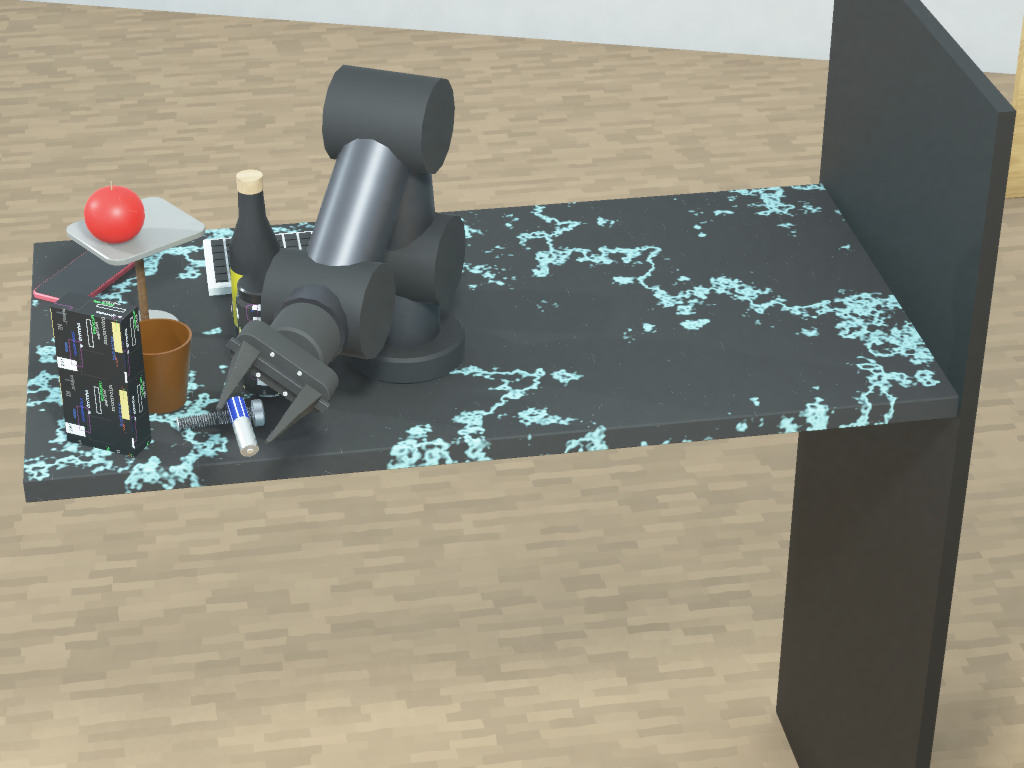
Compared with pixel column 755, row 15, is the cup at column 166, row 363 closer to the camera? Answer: yes
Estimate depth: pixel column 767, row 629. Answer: 369 centimetres
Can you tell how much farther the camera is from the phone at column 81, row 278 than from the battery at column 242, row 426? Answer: 60 centimetres
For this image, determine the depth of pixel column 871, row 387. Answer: 255 centimetres
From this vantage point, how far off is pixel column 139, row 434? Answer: 242 centimetres
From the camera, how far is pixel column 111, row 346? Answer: 235 centimetres
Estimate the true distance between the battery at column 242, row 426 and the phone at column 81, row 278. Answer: 68 centimetres
